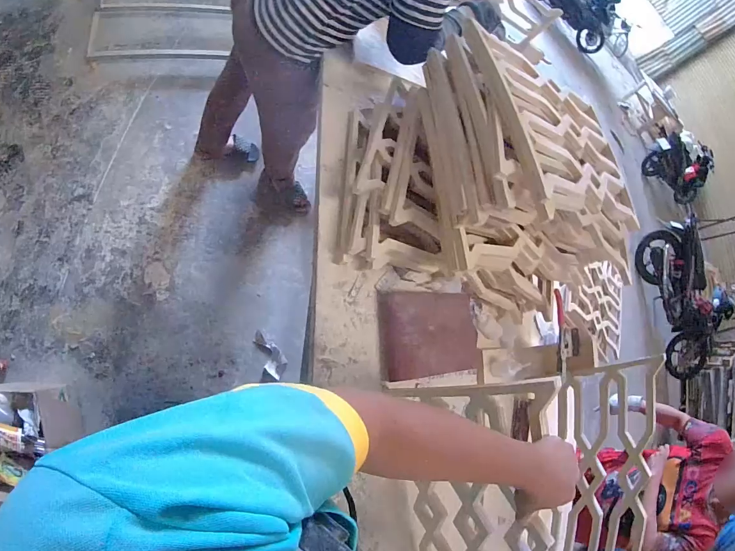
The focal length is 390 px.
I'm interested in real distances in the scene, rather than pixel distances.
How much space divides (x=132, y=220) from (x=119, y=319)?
37.0 centimetres

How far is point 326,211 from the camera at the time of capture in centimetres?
67.4

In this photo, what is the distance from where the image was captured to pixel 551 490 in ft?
1.103

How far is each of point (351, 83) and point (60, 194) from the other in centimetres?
112.3

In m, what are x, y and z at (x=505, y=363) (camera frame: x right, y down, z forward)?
(0.292, 0.183, 0.775)

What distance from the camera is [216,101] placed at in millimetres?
1205

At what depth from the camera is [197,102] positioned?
1.477 m

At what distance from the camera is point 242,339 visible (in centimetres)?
133.2

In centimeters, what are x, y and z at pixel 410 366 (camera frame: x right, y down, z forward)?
(7.4, 15.2, 64.4)

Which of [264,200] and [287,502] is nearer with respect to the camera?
[287,502]

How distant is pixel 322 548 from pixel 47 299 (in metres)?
1.303

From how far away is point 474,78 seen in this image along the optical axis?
53.9cm

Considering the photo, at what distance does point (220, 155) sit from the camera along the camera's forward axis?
4.620ft

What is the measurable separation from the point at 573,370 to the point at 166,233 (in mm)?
1333

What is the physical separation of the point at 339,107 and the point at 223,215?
834mm

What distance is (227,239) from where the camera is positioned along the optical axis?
4.612 ft

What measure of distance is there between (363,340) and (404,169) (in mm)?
295

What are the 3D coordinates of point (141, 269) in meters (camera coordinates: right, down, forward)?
(-0.775, -0.016, 1.194)

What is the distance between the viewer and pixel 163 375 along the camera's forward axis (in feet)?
3.704
